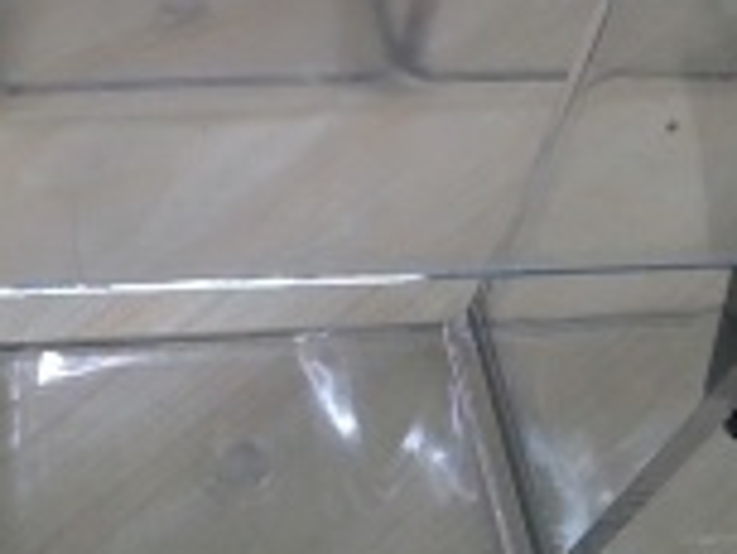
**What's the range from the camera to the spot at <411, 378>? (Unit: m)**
roughly 0.175 m

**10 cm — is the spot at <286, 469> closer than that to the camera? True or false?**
false

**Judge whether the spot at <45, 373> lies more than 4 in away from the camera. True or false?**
true

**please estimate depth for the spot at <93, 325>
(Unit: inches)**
roughly 6.6 in

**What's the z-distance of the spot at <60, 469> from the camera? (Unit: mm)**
roughly 159 mm

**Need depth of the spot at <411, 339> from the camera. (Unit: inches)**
roughly 6.9 in

